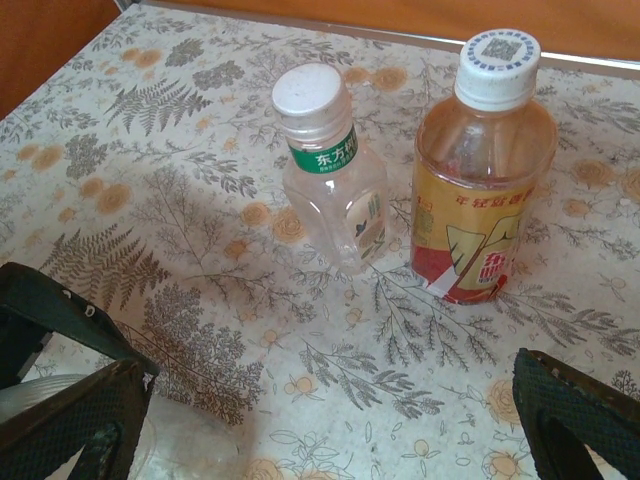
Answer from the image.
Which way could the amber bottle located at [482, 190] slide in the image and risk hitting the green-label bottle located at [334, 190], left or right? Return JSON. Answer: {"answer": "left"}
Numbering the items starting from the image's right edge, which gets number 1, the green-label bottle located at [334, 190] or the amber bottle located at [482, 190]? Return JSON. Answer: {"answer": "the amber bottle"}
